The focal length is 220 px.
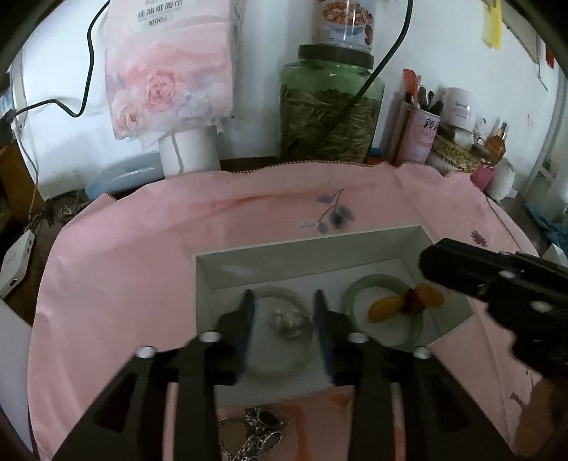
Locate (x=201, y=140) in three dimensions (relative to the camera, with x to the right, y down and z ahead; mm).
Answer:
(-88, -105, 199)

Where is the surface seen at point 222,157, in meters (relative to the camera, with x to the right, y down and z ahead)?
(-0.095, -0.126, 0.304)

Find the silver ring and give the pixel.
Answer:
(289, 321)

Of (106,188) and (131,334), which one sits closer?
(131,334)

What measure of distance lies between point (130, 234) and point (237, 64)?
0.785ft

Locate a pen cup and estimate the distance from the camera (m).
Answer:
(420, 131), 0.239 m

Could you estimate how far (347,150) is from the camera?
0.745ft

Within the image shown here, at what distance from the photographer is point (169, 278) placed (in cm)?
16.7

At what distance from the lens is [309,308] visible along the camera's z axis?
156 millimetres

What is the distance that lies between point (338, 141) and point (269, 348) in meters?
0.213

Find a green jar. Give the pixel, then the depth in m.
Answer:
(329, 117), 0.197 m

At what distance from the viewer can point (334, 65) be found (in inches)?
6.25

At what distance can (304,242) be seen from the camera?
5.73 inches

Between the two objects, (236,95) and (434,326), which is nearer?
(434,326)

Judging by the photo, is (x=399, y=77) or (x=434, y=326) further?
(x=399, y=77)

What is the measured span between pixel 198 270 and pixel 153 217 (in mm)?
116

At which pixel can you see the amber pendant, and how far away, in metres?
(405, 304), 0.147 metres

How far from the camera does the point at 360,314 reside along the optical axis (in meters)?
0.156

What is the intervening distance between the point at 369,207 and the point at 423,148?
0.149m

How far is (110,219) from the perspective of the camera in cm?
17.9

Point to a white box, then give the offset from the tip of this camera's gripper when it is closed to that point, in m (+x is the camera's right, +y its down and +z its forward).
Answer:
(305, 248), offset (0.014, -0.030, 0.019)

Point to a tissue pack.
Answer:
[170, 67]

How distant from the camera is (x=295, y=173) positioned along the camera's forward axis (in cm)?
20.2
